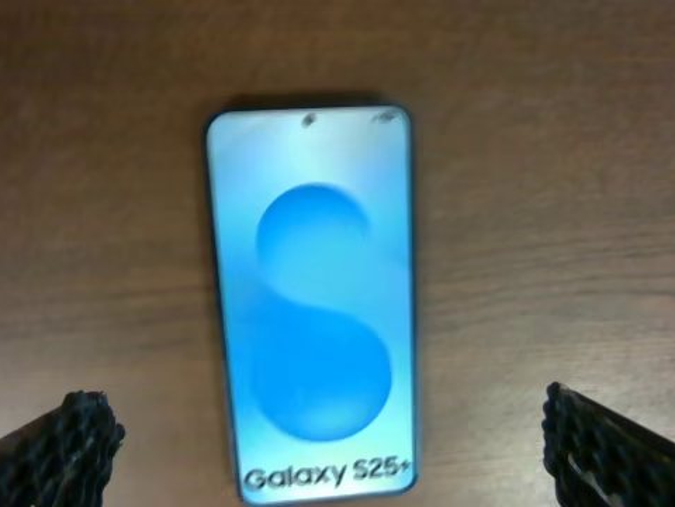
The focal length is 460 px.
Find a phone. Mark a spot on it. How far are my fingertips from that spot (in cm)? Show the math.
Where the fingertips would meet: pixel (329, 416), depth ≈ 9.5 cm
Phone: pixel (310, 164), depth ≈ 16.4 cm
Ahead = object depth - fingertip depth = 16.4 - 9.5 = 6.9 cm
Right of the fingertips ≈ -0.8 cm
Down from the fingertips ≈ -6.6 cm
Total distance = √(ahead² + right² + down²) = √(6.9² + (-0.8)² + (-6.6)²) = 9.6 cm
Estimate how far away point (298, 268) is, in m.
0.170
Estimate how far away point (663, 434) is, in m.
0.210
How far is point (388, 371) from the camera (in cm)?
18.1
